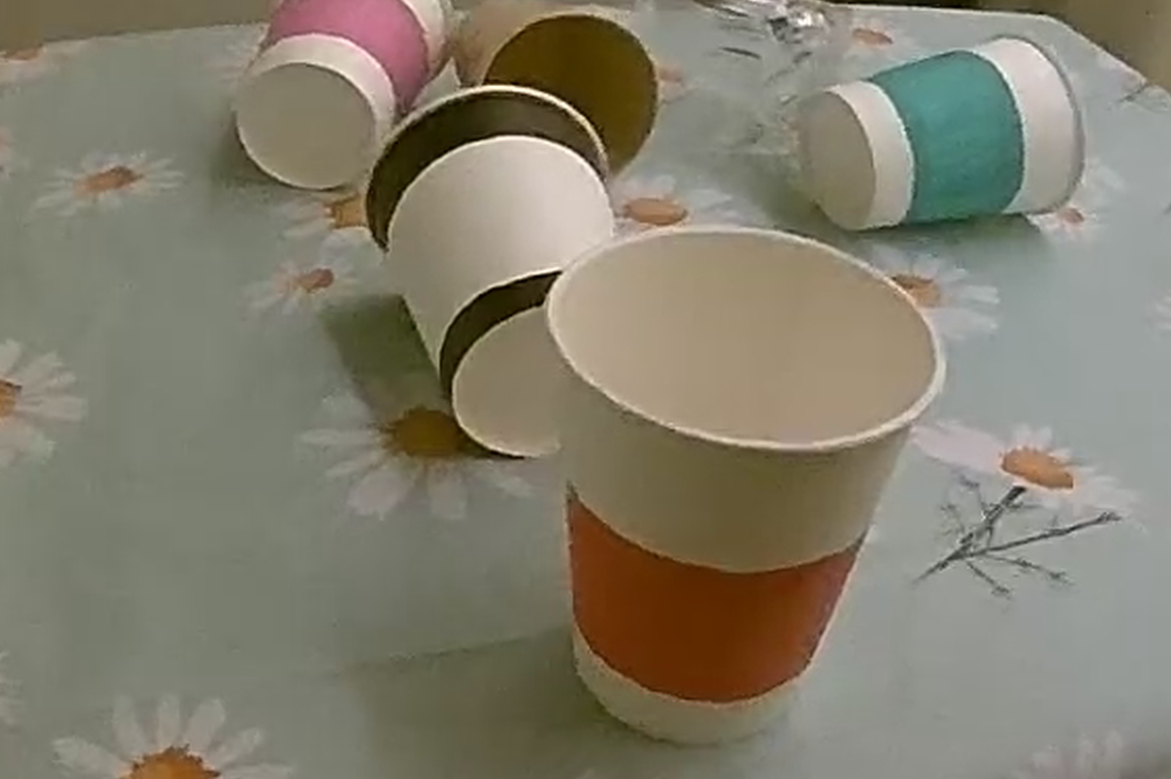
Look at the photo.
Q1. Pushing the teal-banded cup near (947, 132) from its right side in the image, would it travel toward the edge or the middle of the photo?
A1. the middle

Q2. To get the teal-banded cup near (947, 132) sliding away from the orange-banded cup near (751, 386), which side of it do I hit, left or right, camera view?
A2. left

